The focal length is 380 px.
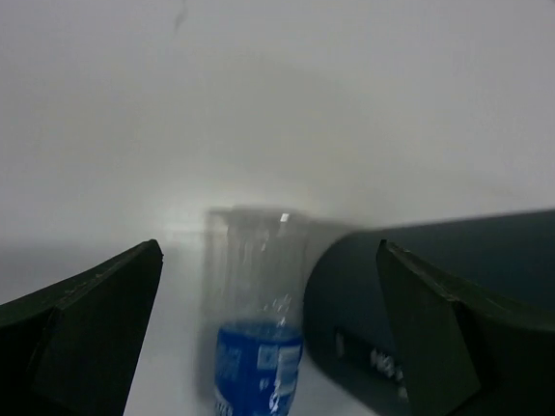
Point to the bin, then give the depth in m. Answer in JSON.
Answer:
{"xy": [358, 298], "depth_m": 0.277}

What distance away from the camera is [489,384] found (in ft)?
0.23

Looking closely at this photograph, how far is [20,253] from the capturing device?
0.27 metres

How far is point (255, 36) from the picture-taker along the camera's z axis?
0.36m

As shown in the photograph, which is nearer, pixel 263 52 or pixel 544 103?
pixel 263 52

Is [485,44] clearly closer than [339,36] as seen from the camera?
No

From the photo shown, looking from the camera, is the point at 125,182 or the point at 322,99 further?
the point at 322,99

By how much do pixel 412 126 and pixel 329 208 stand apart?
154 mm

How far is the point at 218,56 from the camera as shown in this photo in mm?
341

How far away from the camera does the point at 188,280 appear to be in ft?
1.02

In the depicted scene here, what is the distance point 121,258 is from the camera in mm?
126

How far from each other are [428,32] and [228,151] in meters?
0.31

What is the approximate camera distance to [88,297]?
9.6 cm

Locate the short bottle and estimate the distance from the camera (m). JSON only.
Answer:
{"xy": [257, 356], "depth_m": 0.272}

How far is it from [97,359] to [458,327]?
0.296 ft

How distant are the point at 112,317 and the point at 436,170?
1.375ft

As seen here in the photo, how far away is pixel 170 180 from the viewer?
313mm

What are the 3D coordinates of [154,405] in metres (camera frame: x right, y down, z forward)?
(-0.094, 0.152, 0.292)

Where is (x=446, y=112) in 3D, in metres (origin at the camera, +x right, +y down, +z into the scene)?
(0.211, -0.119, 0.463)
